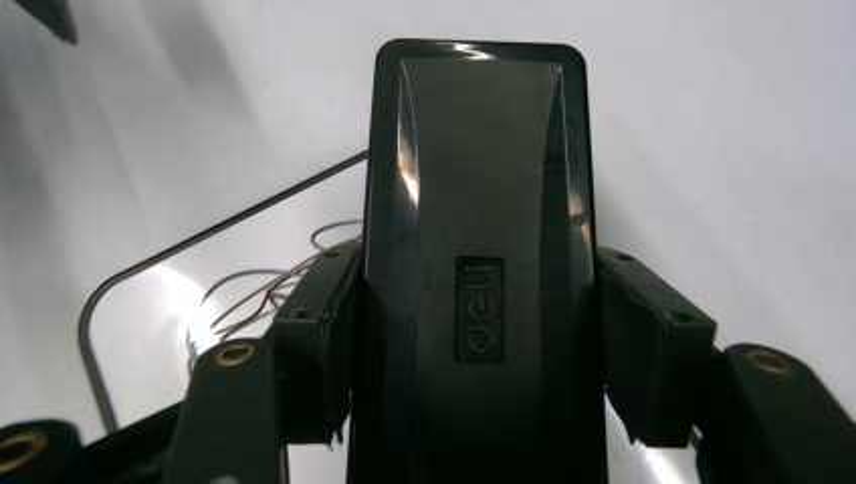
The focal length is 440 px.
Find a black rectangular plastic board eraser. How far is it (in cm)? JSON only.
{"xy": [475, 265], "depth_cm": 7.8}
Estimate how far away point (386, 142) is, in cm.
8.2
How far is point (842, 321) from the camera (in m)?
0.157
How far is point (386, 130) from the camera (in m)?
0.083
